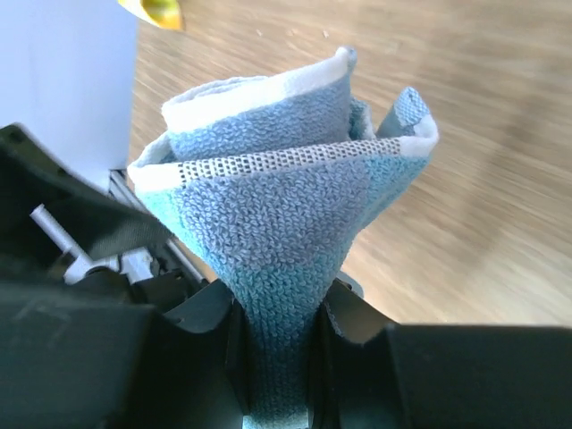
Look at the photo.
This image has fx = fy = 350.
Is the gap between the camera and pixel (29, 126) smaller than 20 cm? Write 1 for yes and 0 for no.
0
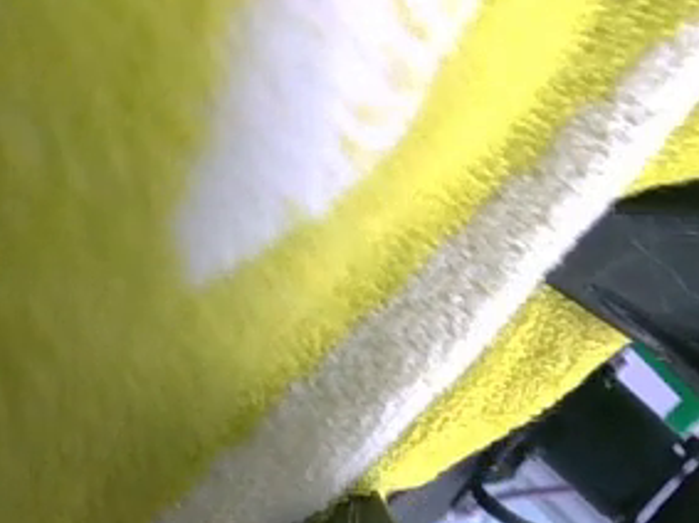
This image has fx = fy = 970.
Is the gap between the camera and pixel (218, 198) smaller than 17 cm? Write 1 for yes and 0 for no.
1
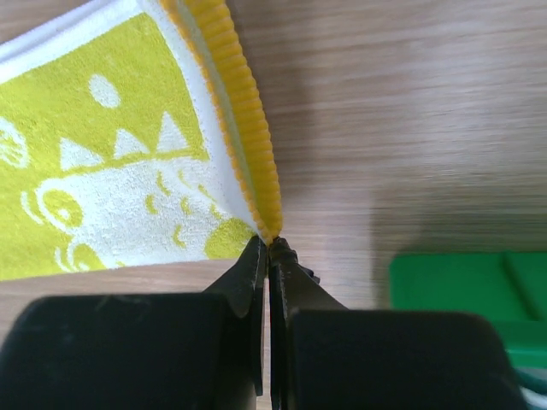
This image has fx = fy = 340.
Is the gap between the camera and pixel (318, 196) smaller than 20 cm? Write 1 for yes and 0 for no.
1
